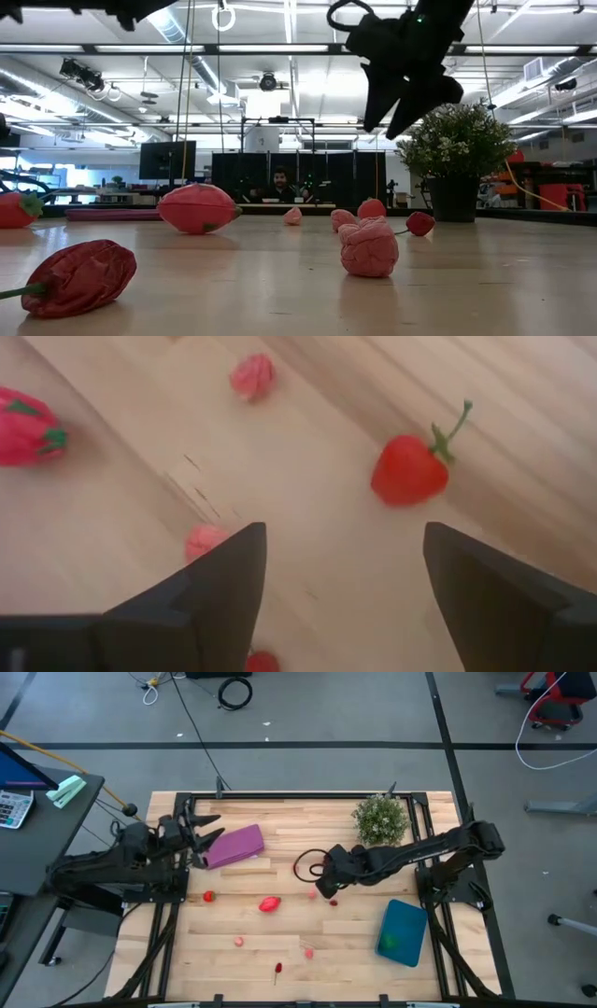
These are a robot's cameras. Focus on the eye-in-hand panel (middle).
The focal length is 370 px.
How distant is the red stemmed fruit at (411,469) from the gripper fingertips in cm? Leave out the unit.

10.4

